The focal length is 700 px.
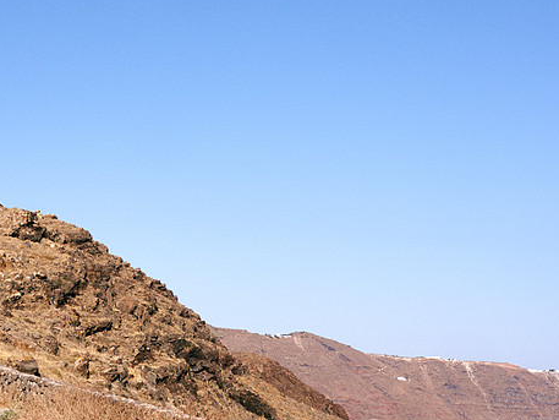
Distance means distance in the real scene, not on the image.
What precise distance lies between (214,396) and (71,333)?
18.3ft

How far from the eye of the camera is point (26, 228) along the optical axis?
33.1 meters

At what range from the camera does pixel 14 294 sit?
25.8 metres

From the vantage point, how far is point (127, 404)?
11.1 metres

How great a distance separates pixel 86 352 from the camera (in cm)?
2226

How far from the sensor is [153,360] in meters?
23.2

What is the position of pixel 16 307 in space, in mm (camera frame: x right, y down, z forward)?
(-9876, 3696, 25248)

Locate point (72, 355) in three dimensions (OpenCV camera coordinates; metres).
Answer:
(-6.53, 4.62, 21.35)

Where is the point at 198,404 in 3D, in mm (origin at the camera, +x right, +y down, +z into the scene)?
(-2430, 5818, 20481)

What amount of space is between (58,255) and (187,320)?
6.64 metres

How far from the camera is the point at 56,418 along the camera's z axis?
34.8ft

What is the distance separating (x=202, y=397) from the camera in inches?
874

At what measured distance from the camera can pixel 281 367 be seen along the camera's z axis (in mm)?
38459

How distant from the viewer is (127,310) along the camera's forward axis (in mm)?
28802
